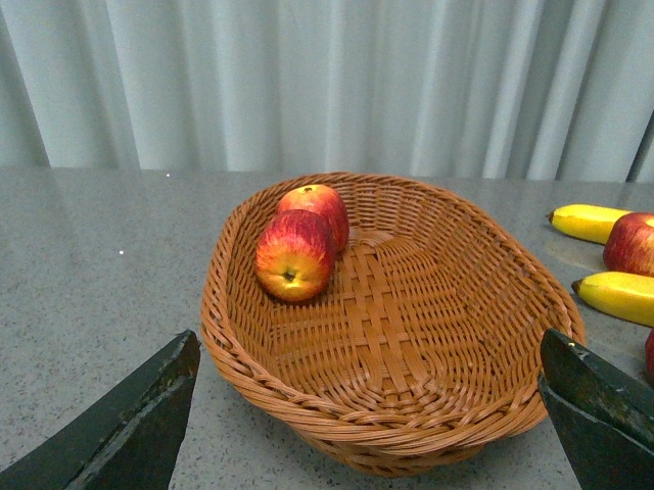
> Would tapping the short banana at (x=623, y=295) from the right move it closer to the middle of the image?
yes
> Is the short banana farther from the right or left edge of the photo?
left
